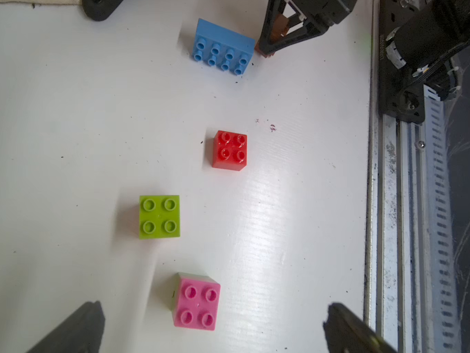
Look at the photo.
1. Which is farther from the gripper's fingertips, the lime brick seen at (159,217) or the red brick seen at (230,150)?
The red brick
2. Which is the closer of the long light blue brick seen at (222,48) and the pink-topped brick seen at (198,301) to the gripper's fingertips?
The pink-topped brick
